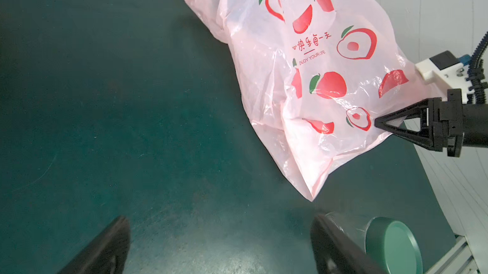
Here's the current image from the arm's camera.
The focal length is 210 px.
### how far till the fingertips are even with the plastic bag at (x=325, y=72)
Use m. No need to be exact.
Around 0.32 meters.

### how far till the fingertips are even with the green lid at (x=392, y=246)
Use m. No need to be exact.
Around 0.11 meters.

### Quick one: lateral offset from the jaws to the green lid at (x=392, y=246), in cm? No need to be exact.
Right 22 centimeters.

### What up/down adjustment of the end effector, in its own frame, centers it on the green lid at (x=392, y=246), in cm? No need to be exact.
Down 18 centimeters.

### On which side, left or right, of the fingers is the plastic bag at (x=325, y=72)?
Right.

